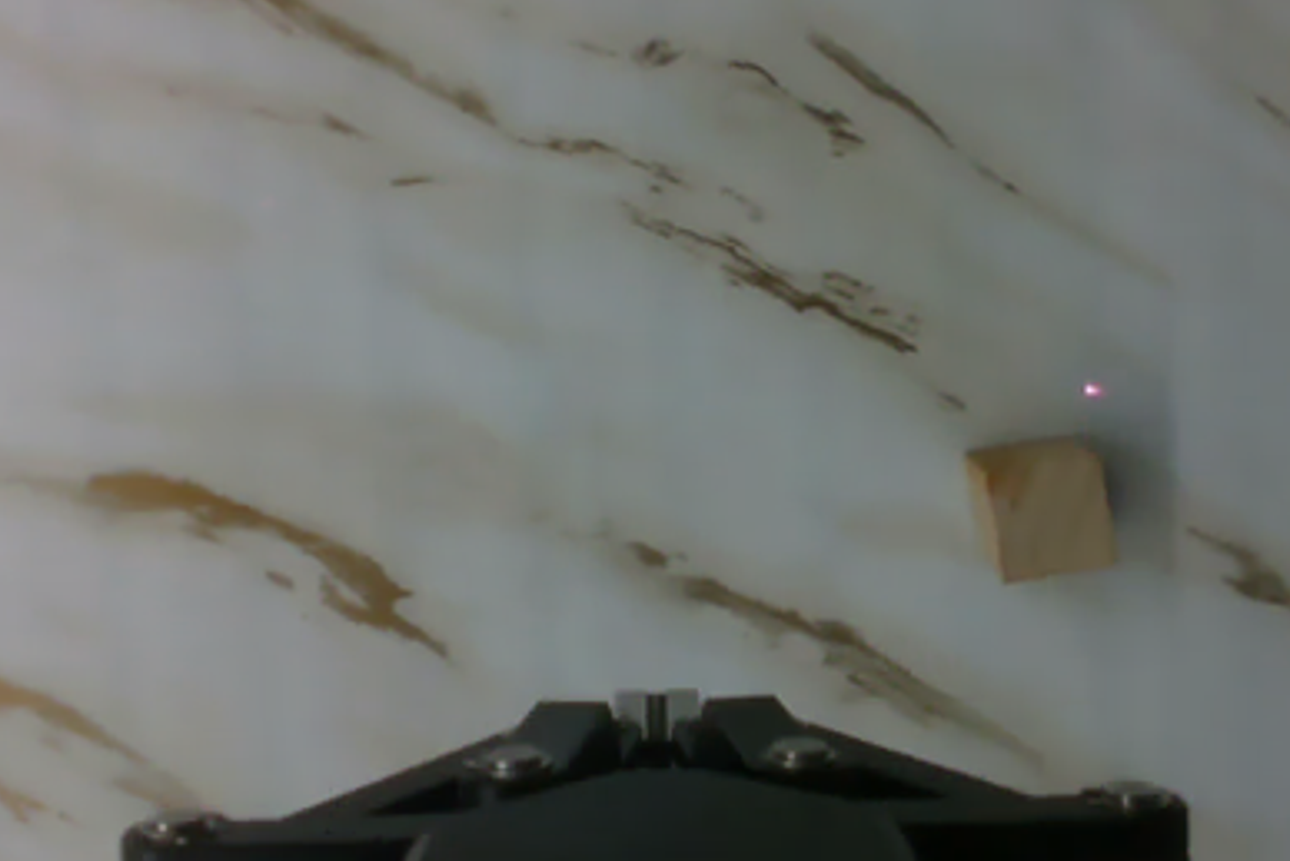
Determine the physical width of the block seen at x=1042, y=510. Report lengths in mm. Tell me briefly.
Measured across, the block seen at x=1042, y=510 comes to 35 millimetres.
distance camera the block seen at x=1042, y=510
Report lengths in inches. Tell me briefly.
The estimated depth of the block seen at x=1042, y=510 from the camera is 15.6 inches.
